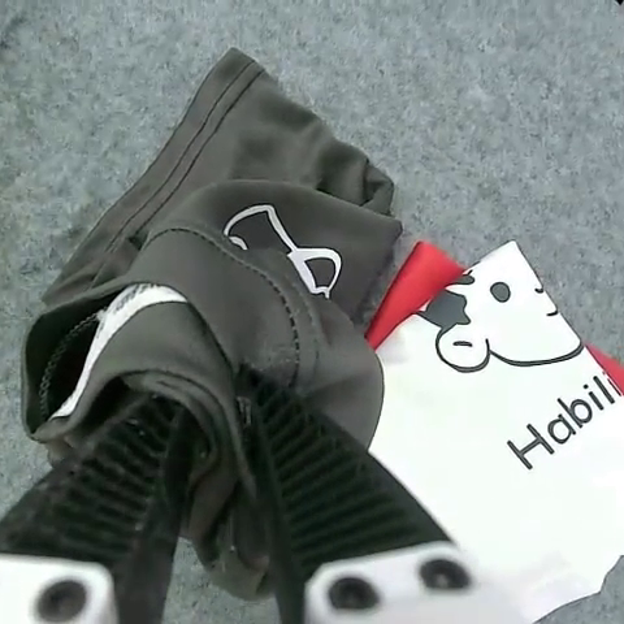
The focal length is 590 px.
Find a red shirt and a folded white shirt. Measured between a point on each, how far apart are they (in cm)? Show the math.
Red shirt: at (415, 286), depth ~ 31.2 cm
Folded white shirt: at (518, 416), depth ~ 29.9 cm
Offset across the image ~ 8.2 cm
Depth offset = 31.2 - 29.9 = 1.3 cm
Distance = sqrt(offset across the image**2 + depth offset**2) = sqrt(8.2**2 + 1.3**2) = 8.3 cm
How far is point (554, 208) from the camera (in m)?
0.347
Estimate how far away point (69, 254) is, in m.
0.283
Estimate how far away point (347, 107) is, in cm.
31.6
